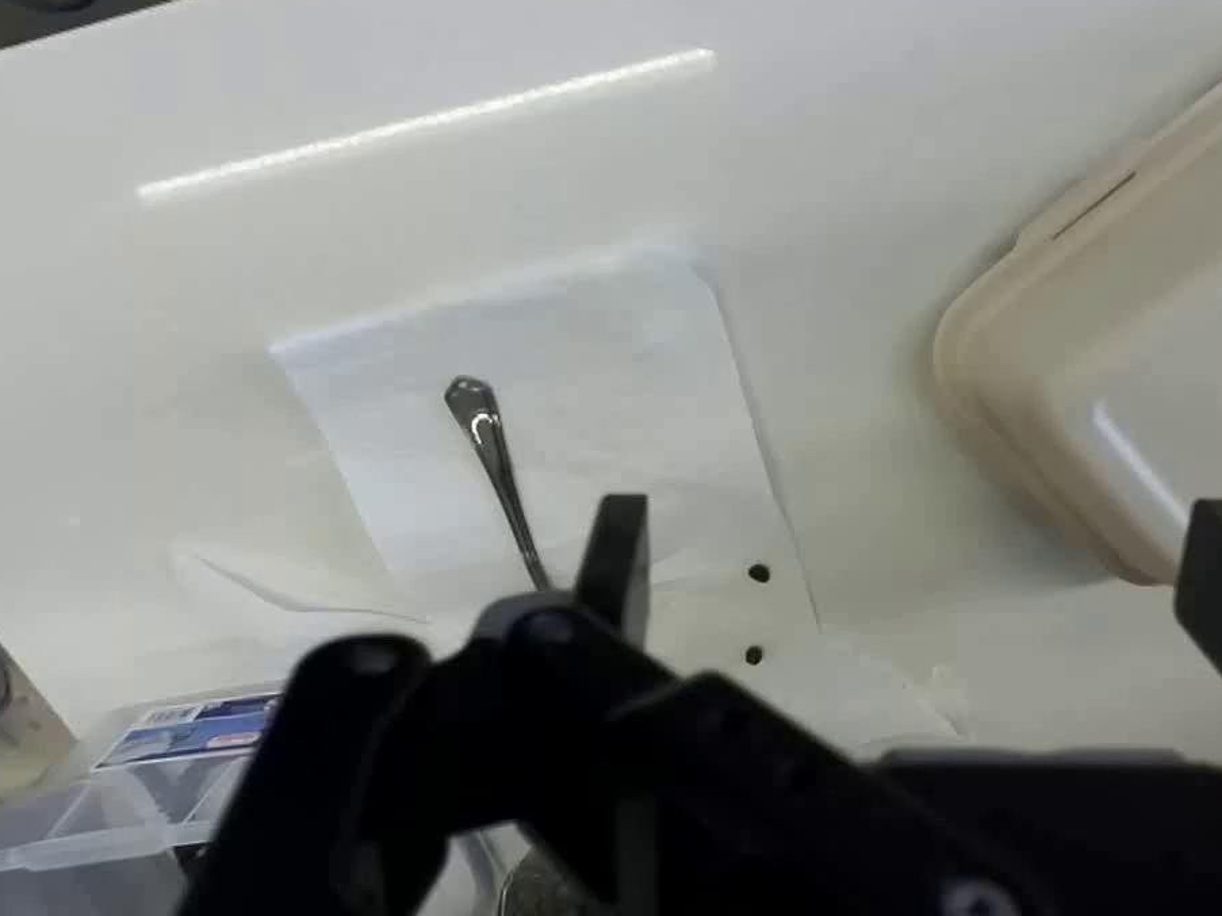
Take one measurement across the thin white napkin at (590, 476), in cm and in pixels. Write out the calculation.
Actual size ≈ 17.8 cm
Edge pixels: (376, 544), (752, 426)
Size in the image = √((752 − 376)² + (544 − 426)²) = 394 px
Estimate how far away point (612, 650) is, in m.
0.111
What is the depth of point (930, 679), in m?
0.482
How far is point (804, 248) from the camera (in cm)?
37.5
